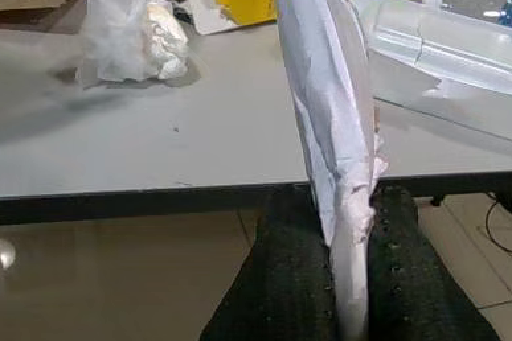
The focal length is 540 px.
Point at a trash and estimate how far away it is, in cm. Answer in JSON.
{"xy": [134, 41], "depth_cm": 26.6}
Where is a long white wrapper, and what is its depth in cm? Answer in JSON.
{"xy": [323, 41], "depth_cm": 9.0}
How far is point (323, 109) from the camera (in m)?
0.084
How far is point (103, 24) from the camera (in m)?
0.258
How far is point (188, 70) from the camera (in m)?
0.308
